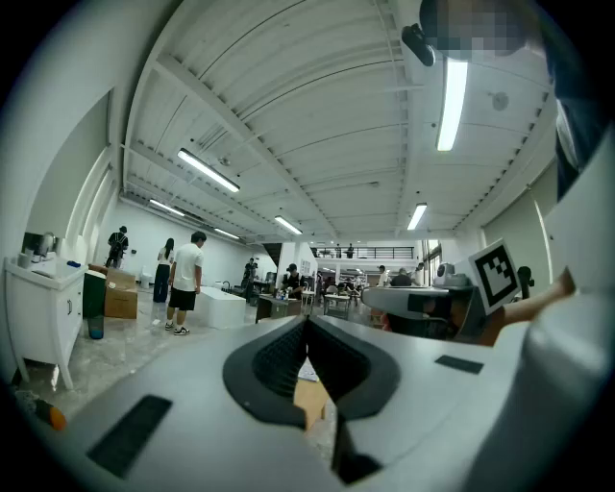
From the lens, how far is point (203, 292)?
2.63 meters

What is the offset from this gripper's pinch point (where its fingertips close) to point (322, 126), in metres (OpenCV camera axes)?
(0.196, -1.468, 1.328)

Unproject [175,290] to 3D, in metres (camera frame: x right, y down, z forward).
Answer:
(-1.920, 0.676, 1.673)

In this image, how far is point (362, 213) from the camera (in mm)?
3372

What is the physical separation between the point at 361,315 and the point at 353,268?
5.282 feet

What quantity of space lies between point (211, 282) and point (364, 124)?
584.1 centimetres

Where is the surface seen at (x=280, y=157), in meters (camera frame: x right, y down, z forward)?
(-0.380, -1.335, 1.987)

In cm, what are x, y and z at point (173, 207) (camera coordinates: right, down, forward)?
(-407.9, -118.2, 351.0)

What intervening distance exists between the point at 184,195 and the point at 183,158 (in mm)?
2326

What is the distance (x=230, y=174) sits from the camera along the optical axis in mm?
2434

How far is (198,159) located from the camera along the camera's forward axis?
5.427 feet

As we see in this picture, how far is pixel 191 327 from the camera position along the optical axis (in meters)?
1.97

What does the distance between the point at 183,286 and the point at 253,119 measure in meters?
2.46

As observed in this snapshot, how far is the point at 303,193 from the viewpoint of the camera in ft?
9.10

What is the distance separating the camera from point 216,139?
1654 millimetres

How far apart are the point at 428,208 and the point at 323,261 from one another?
11.459ft

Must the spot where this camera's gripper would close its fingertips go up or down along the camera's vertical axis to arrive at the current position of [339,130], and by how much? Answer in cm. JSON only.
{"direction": "up", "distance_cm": 144.0}

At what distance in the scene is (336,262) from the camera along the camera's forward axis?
4.97 m

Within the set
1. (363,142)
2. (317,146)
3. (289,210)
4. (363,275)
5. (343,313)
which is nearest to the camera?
(363,142)

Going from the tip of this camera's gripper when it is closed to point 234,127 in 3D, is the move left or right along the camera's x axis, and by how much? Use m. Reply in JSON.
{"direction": "left", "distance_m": 0.825}

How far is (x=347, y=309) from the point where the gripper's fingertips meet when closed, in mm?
4736

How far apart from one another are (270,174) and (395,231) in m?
3.52

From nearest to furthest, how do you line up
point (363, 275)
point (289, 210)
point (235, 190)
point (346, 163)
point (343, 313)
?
point (346, 163), point (235, 190), point (289, 210), point (343, 313), point (363, 275)

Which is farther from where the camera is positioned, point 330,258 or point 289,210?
point 330,258

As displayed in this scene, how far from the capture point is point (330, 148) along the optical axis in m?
1.75

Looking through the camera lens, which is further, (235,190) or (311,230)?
(311,230)

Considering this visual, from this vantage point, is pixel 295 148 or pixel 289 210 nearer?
pixel 295 148
